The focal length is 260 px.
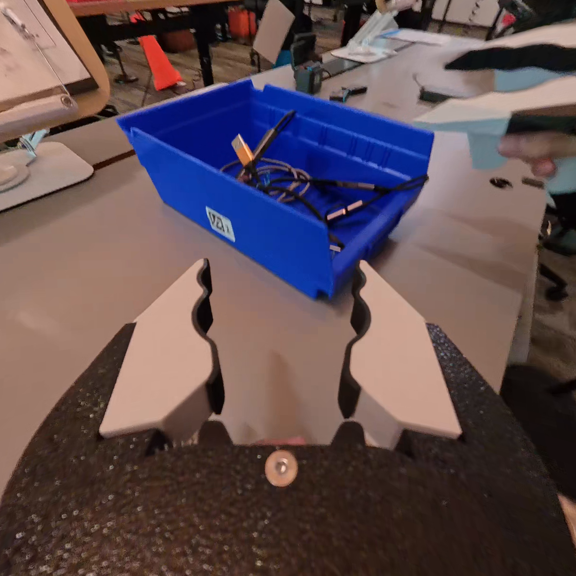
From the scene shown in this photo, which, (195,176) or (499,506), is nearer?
(499,506)

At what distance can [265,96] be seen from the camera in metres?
0.384

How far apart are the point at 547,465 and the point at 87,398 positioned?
343 millimetres

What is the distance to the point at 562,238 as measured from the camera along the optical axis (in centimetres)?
143.1

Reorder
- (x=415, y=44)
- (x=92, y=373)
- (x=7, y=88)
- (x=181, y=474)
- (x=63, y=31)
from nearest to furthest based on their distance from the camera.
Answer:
(x=181, y=474) < (x=92, y=373) < (x=7, y=88) < (x=63, y=31) < (x=415, y=44)

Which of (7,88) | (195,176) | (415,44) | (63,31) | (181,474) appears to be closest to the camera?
(181,474)

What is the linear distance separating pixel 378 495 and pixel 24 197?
511mm

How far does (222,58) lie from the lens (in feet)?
11.829

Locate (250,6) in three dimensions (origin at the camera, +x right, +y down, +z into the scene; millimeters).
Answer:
(-448, -3309, 3089)

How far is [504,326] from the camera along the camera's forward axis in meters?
0.259

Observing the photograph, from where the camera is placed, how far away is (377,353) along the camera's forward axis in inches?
3.13

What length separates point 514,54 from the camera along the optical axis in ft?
0.672

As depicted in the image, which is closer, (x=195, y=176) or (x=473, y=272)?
(x=195, y=176)

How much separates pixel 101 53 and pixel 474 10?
213.30 inches

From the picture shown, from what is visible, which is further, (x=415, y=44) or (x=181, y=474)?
(x=415, y=44)

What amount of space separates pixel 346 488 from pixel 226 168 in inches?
17.75

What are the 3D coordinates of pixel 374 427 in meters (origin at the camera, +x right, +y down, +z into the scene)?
(0.022, 0.036, 0.068)

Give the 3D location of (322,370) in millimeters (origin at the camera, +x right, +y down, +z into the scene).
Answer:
(29, 70, 226)

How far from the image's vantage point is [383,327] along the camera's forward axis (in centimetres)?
9.0

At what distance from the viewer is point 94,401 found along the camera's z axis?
65 mm

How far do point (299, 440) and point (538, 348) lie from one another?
4.441ft

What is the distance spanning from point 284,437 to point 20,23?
0.492m

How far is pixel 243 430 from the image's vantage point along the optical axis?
0.194 meters
